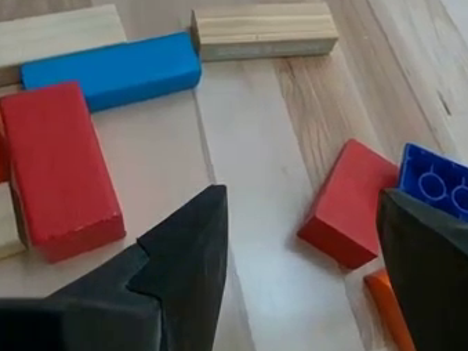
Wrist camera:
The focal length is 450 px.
If the aim is to nudge the red block near (347,221) so it ends up nearer the blue block near (450,194), should the gripper contact the red block near (347,221) on its left or right side from the camera's perspective?
left
In a mirror-image copy of the picture, is the red block near (347,221) farther right than the blue block near (450,194)?
yes
